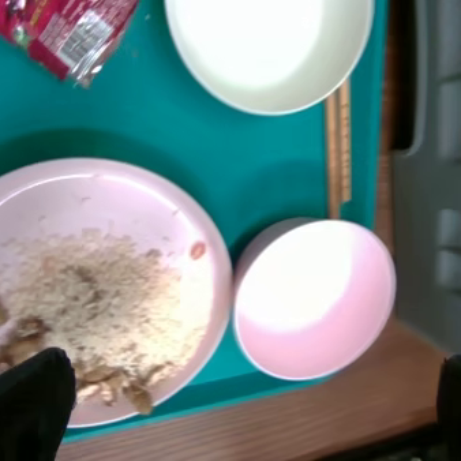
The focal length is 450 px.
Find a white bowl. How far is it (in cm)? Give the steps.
Position in the image: (270, 26)
Edge pixels: (175, 42), (366, 42)
Size in the image = 366 - 175 = 191 px
Physical size: about 10.8 cm
Distance = focal length * physical size / size in the image = 450 * 10.8 / 191 = 25.4 cm
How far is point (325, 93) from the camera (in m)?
0.257
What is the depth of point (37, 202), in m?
0.260
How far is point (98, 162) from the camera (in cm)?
25.8
